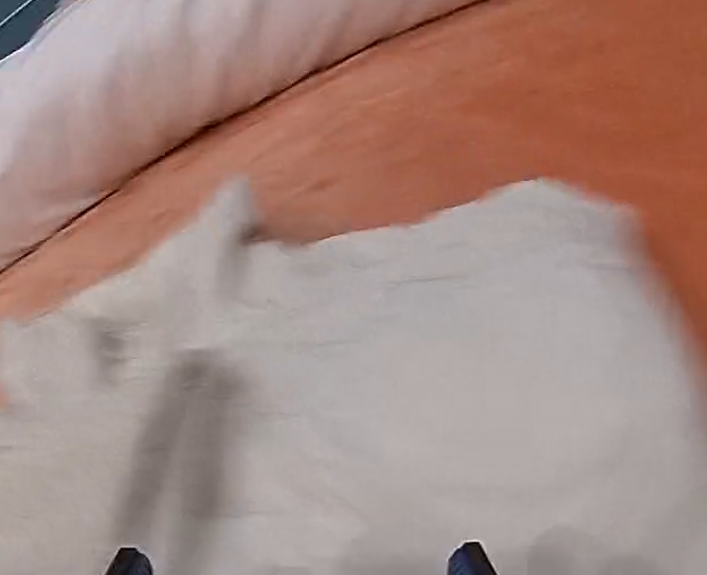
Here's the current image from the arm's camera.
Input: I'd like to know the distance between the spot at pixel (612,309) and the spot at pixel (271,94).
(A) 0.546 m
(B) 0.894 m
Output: A
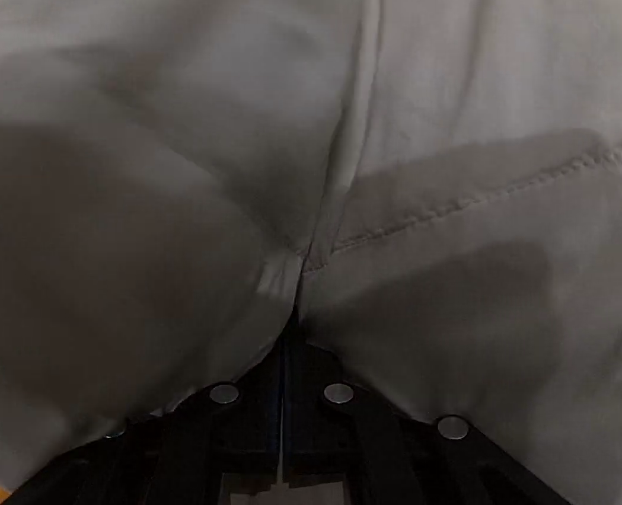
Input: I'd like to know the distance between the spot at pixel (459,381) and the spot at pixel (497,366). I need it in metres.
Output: 0.012 m
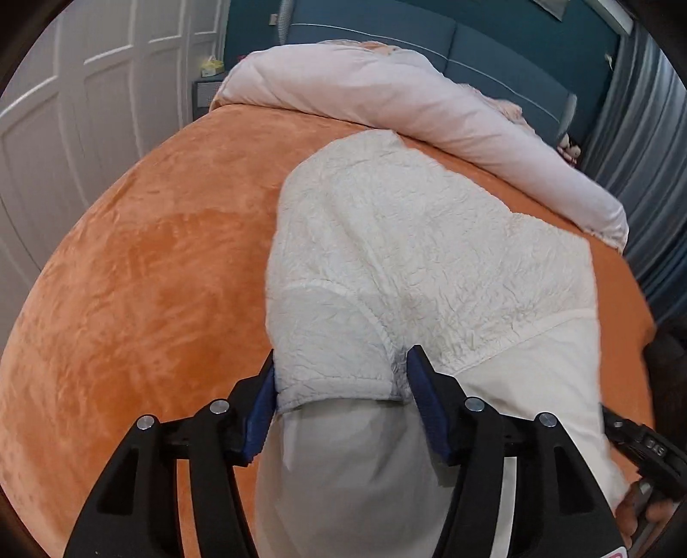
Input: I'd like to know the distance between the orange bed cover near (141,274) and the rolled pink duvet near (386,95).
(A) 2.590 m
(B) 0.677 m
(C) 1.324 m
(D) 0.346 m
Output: B
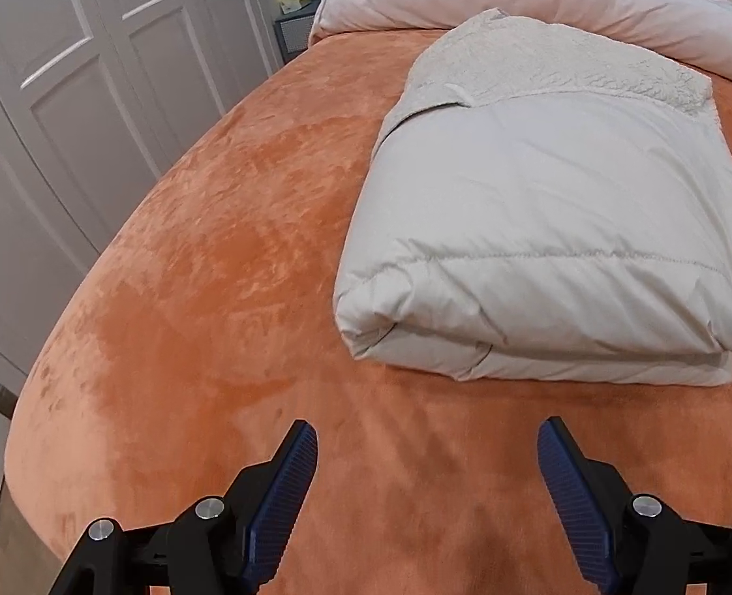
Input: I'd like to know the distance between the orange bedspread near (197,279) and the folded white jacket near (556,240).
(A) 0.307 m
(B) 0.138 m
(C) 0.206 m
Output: A
